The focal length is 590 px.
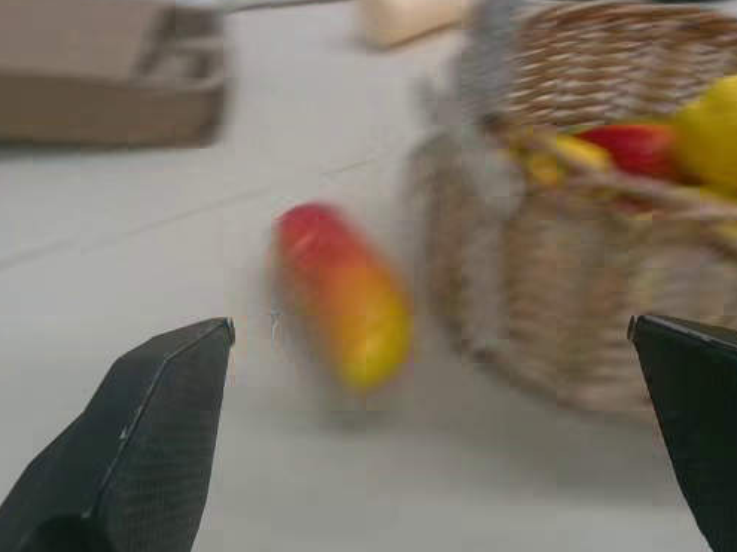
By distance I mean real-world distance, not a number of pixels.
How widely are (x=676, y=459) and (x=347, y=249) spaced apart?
190mm

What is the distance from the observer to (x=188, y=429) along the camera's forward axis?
0.077m

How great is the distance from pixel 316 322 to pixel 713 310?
14.4cm

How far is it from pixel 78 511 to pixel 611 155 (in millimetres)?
295

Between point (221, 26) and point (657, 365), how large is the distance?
0.440 meters

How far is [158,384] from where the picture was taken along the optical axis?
0.070 m

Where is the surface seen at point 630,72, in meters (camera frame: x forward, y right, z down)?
(0.313, 0.139, -0.108)

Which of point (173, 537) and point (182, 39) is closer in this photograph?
point (173, 537)

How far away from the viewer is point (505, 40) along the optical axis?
19.3 cm

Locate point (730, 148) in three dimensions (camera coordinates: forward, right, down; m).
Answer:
(0.261, 0.161, -0.057)

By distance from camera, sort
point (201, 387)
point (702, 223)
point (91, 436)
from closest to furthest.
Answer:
point (91, 436) < point (201, 387) < point (702, 223)

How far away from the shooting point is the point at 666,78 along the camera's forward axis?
1.041 feet

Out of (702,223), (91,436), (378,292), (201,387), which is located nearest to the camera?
(91,436)

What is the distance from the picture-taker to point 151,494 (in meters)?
0.065

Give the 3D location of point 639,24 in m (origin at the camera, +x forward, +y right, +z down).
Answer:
(0.300, 0.138, -0.128)

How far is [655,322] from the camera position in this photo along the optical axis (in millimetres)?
94

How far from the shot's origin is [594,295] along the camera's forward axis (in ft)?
0.643

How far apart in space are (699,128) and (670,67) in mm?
61

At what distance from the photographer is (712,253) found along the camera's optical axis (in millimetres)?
172

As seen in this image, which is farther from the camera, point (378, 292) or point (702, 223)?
point (378, 292)

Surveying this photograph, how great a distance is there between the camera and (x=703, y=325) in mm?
90

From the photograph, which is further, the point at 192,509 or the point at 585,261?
the point at 585,261

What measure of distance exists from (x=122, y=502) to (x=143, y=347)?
25 mm
